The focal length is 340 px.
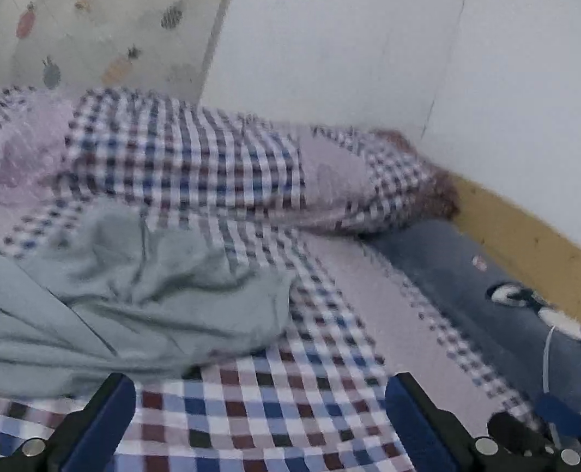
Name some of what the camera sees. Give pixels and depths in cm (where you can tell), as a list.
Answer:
- crumpled pale grey-green garment (84, 304): 35.3 cm
- wooden headboard (553, 255)
- rolled checked quilt (166, 157): 79.8 cm
- dark blue pillow (537, 310): 68.7 cm

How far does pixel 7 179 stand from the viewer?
595 millimetres

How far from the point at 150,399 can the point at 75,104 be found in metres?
0.800

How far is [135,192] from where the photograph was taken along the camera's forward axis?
0.787m

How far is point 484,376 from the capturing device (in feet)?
2.103

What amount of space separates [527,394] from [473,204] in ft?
2.726

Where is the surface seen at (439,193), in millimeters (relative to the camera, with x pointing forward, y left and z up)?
(1163, -554, 171)

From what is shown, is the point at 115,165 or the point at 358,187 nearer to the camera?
the point at 115,165

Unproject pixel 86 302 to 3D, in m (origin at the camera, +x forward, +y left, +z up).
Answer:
(0.357, 0.255, -0.077)

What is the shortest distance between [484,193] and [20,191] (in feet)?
4.980

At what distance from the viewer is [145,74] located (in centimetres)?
108.9

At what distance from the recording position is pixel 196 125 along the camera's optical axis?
3.081 ft

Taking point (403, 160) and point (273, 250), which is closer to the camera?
point (273, 250)

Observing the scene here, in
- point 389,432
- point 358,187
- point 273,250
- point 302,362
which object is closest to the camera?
point 389,432

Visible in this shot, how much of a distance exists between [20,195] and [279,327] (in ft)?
2.224

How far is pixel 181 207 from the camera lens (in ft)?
2.751

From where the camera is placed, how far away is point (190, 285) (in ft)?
1.642

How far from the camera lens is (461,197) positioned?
126.9cm
